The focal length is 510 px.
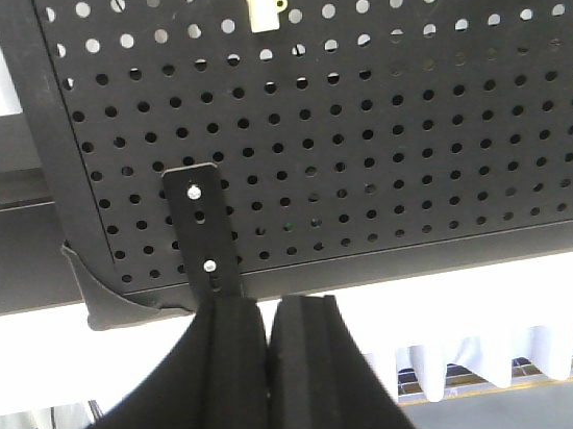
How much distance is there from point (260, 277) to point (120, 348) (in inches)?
3.60

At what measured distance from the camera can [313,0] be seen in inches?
9.41

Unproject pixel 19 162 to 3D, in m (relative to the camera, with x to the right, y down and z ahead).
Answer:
(-0.158, -0.030, 0.300)

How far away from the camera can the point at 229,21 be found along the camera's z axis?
242mm

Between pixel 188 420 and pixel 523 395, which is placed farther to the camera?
pixel 523 395

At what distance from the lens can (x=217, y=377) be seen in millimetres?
82

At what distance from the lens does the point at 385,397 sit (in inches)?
3.25

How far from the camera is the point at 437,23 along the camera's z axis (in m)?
0.249

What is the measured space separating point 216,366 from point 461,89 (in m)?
0.228

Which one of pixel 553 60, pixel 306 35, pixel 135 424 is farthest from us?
pixel 553 60

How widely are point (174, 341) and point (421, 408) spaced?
3.652ft

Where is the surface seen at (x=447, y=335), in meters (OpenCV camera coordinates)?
(0.094, 0.071, 0.307)

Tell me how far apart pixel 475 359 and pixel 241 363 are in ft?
4.371

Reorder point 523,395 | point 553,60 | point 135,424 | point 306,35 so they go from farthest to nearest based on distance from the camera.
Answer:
point 523,395 > point 553,60 > point 306,35 > point 135,424

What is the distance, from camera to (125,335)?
30.5 cm

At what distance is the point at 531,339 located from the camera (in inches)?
51.15

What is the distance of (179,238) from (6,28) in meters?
0.130

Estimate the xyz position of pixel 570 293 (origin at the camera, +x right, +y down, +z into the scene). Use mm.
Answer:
(165, 46, 310)

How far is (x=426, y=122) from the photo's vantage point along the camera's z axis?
0.276 metres

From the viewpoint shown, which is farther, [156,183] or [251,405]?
[156,183]

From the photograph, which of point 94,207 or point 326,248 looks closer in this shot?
point 94,207

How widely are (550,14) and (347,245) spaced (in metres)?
0.156

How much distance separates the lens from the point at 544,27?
25.8cm
